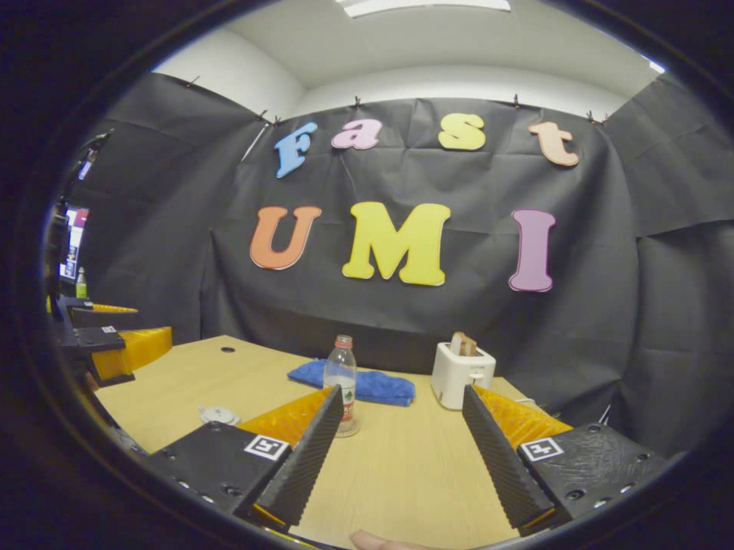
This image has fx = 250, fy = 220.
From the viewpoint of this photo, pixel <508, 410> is 3.5 inches away.
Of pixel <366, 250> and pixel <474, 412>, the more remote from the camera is pixel <366, 250>.
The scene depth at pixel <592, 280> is 21.4 inches.
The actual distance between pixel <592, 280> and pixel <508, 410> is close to 31.3 inches.
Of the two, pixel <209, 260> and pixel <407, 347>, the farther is pixel <209, 260>.
